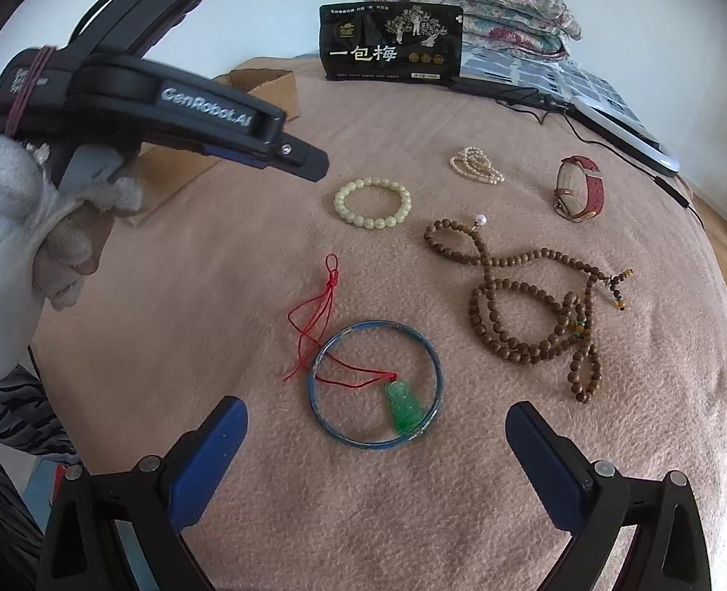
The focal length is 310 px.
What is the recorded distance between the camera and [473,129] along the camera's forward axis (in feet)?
1.046

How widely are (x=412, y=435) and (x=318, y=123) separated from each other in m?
0.344

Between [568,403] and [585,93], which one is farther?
[585,93]

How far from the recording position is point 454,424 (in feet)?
0.464

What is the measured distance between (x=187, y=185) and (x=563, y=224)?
0.364 meters

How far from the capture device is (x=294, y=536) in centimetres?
11.2

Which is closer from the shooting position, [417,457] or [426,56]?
[417,457]

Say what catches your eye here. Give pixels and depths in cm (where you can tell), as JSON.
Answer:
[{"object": "blue bangle", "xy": [376, 381]}, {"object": "green jade pendant", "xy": [402, 406], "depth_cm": 14.6}]

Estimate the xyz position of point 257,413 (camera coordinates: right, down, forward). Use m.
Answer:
(-0.056, 0.061, 0.149)

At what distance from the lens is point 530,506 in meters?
0.112

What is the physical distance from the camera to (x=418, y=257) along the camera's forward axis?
203 mm

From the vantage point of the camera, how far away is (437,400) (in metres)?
0.145

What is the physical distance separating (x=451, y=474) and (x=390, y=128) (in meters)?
0.333

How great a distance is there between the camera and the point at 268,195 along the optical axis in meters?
0.251

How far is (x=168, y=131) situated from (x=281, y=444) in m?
0.145

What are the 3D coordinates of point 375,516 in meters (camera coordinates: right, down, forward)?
(0.005, 0.102, 0.119)

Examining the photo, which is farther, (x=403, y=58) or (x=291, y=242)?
(x=403, y=58)

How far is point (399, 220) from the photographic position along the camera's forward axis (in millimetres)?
220
